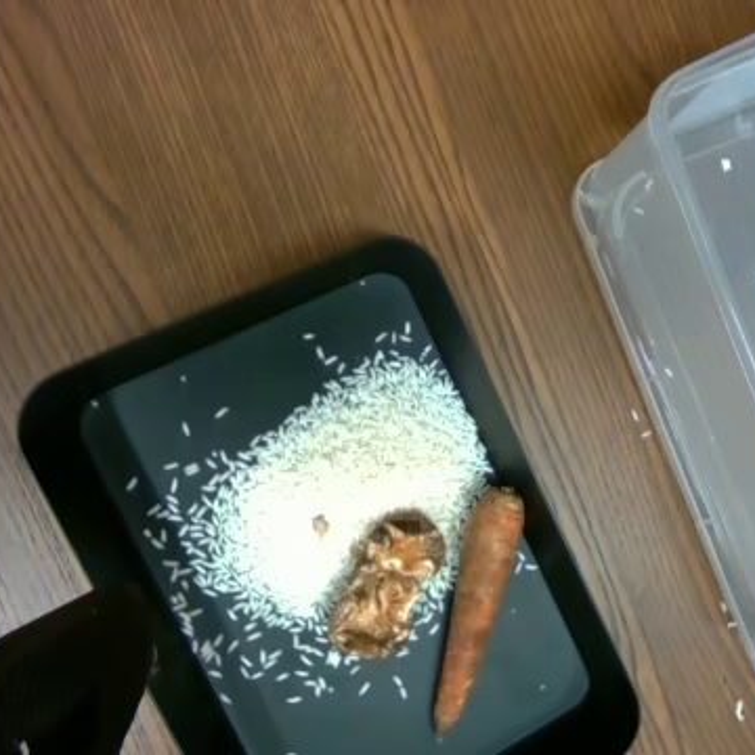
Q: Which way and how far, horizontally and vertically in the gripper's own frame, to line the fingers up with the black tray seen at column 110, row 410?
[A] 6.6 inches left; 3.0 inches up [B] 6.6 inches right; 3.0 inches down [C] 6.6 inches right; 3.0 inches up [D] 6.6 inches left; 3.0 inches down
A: [D]
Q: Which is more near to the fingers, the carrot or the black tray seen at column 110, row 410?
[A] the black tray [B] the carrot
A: [B]
